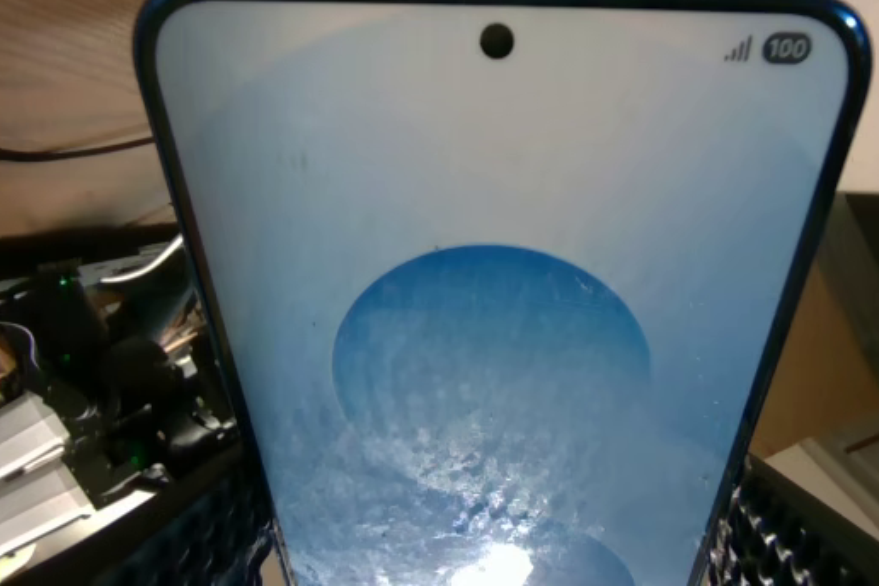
What's the planar correction from the current tool axis to the phone at [501, 171]?
Right: 0.002 meters, then up: 0.056 meters
What is the depth value of the phone at [501, 171]?
0.063 meters
